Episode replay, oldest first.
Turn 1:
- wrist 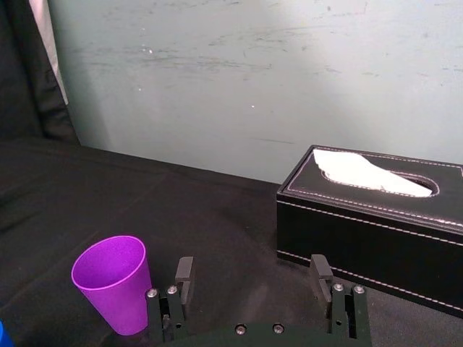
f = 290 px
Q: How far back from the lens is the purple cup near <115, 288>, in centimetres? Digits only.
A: 23.0
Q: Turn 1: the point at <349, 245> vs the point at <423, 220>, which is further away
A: point at <349, 245>
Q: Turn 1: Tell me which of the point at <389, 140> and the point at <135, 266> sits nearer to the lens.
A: point at <135, 266>
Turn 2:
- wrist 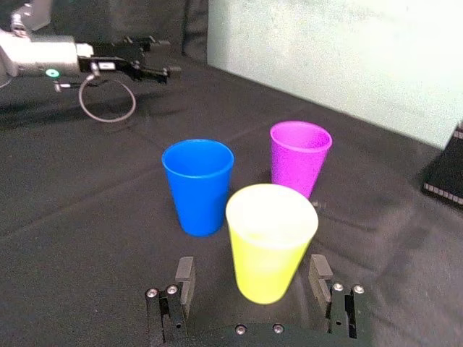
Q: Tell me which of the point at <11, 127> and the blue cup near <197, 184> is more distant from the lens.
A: point at <11, 127>
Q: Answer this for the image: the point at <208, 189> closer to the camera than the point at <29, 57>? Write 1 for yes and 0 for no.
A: 1
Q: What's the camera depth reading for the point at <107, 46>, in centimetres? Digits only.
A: 43.5
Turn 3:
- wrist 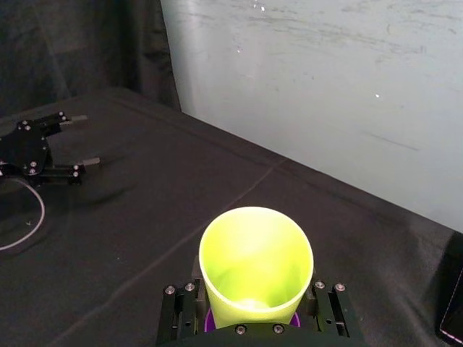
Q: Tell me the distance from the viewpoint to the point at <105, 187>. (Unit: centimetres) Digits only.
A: 44.0
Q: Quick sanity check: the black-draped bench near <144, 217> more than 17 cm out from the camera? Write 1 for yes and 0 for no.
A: 1
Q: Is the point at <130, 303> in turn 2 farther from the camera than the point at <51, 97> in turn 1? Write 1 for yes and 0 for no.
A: 0
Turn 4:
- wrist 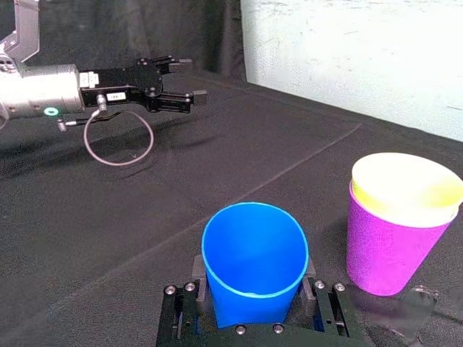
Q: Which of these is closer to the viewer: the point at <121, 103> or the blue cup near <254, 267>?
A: blue cup near <254, 267>
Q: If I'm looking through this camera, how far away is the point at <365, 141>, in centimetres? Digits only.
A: 41.1
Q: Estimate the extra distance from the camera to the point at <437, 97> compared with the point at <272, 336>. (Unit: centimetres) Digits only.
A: 50.6
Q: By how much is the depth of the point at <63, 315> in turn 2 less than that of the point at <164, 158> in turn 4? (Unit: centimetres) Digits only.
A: 19.2
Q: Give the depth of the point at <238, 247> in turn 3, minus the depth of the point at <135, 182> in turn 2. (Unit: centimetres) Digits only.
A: -18.4
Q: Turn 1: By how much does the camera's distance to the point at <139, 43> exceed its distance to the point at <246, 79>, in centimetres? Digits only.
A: 11.1
